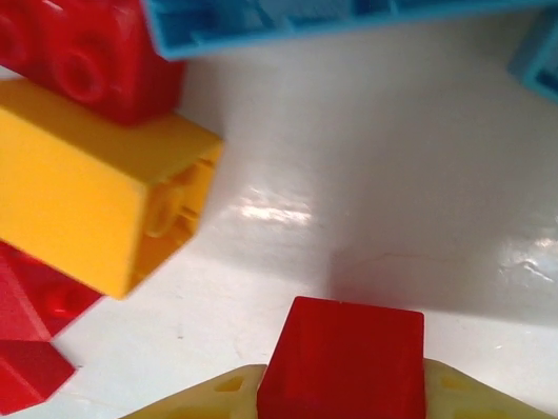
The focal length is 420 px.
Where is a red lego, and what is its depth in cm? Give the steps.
Location: (342, 394)
Edge pixels: (258, 395), (424, 395)
Size in pixels = 424 − 258 = 166 px
Actual size ≈ 3.1 cm
Distance from the camera = focal length × actual size / size in pixels = 420 × 3.1 / 166 = 7.8 cm
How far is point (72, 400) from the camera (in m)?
0.174
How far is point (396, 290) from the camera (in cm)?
11.0
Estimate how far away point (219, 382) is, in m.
0.081
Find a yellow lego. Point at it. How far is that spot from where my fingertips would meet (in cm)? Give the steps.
Where the fingertips would meet: at (340, 389), depth ≈ 9.4 cm
Yellow lego: at (103, 198), depth ≈ 7.7 cm
Forward = object depth − fingertip depth = 7.7 − 9.4 = -1.7 cm
Right of the fingertips ≈ -4.5 cm
Down from the fingertips ≈ -4.2 cm
Distance = √(forward² + right² + down²) = √((-1.7)² + (-4.5)² + (-4.2)²) = 6.4 cm
